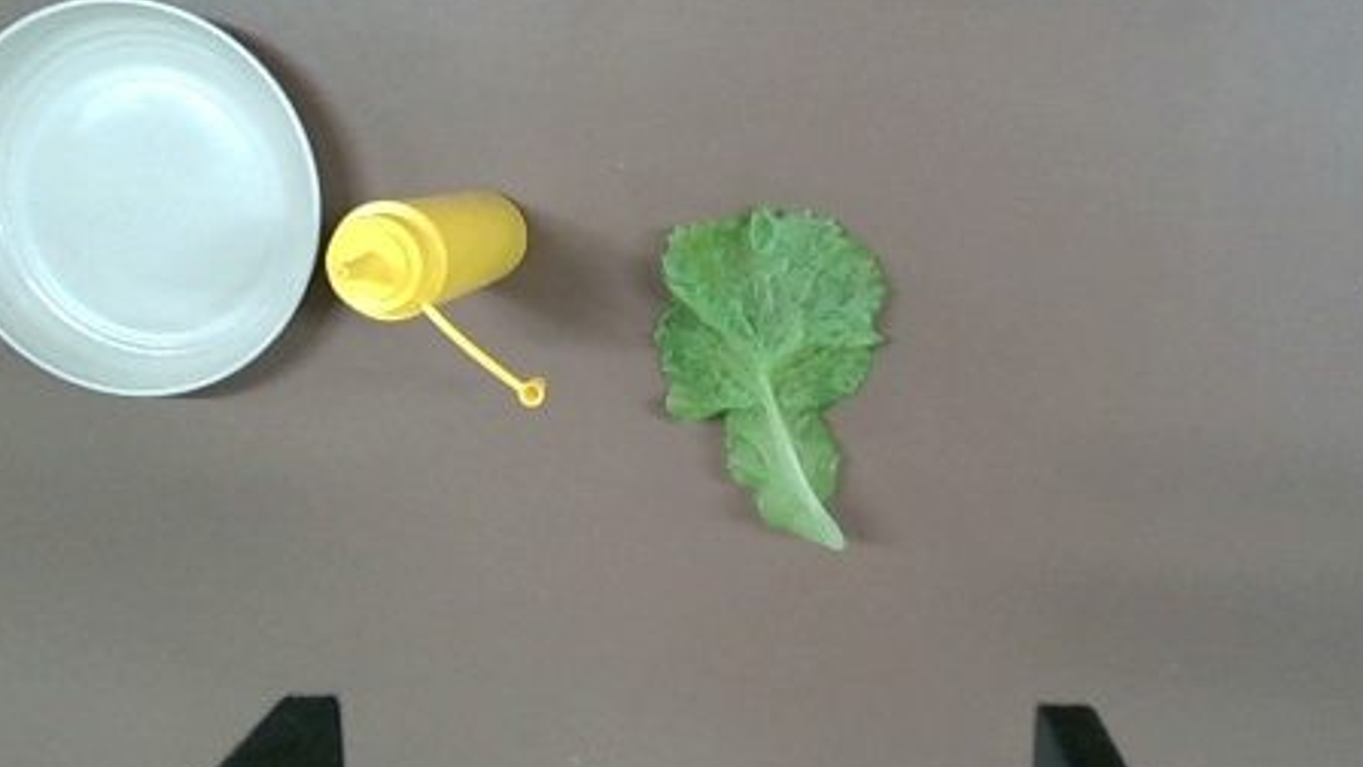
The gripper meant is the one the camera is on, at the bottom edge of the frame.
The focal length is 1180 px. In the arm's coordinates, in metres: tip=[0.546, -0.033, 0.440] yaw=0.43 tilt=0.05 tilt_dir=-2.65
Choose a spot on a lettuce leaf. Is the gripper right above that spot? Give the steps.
Lettuce leaf: pixel (771, 336)
Where the gripper would land: (789, 321)
Gap right in the picture ≈ -0.010 m
Gap up in the picture ≈ -0.007 m
Picture right, in the arm's axes = (cos(yaw), sin(yaw)) = (cos(0.43), sin(0.43)) = (0.909, 0.417)
Picture up, in the arm's axes = (-sin(yaw), cos(yaw)) = (-0.417, 0.909)
Move = gap right × picture right + gap up × picture up = -0.010 × (0.909, 0.417) + (-0.007) × (-0.417, 0.909) = (-0.006, -0.011) m
Target = tip + move = (0.546, -0.033) + (-0.006, -0.011) = (0.540, -0.044) m
Length of the move = √((-0.006)² + (-0.011)²) = 0.013 m
Lined up (within 0.02 m)? 0.013 < 0.02, so yes
